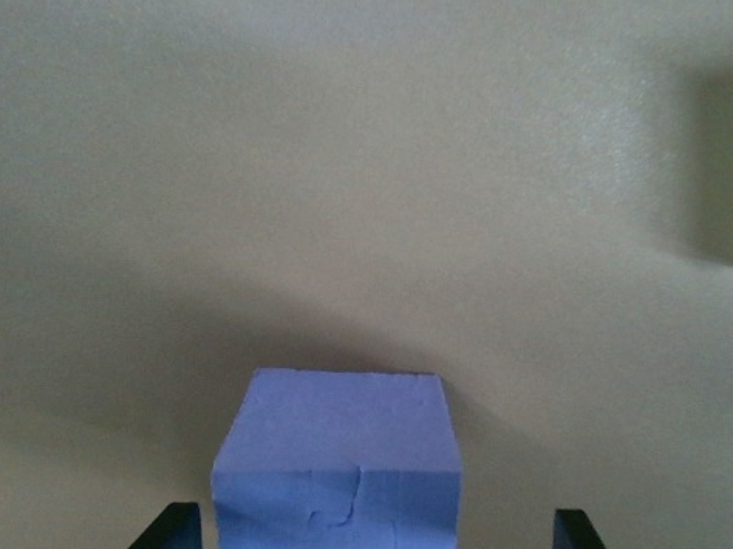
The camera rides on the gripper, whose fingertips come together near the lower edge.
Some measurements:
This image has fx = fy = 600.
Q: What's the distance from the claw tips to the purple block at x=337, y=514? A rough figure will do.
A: about 0.03 m
